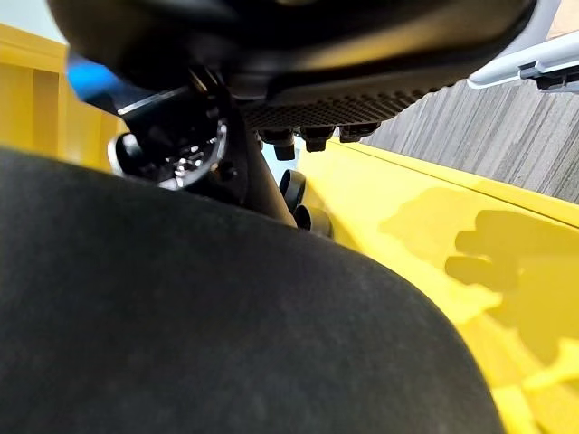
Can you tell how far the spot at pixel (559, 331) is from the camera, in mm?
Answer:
119
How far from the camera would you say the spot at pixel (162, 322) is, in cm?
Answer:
4.0
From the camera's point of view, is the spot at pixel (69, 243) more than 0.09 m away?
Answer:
no
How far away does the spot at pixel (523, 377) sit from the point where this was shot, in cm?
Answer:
12.9
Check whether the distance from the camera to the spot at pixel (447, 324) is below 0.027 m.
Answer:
no
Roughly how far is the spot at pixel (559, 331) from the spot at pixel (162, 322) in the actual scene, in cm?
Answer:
16.3
